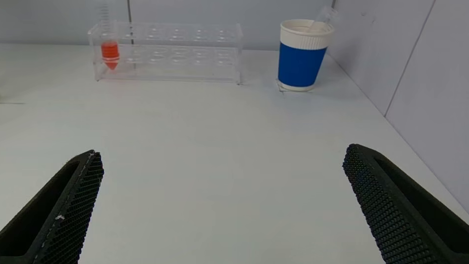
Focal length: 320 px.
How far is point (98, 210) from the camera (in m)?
0.297
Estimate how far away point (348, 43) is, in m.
0.566
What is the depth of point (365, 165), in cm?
11.0
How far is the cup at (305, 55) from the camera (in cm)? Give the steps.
Real span ≈ 10.9 cm
Opposite edges: (303, 91), (308, 19)
Apparent span = √((308 - 303)² + (91 - 19)²) = 72 px
Depth = focal length · real span / apparent span = 320 · 10.9 / 72 = 48.4 cm
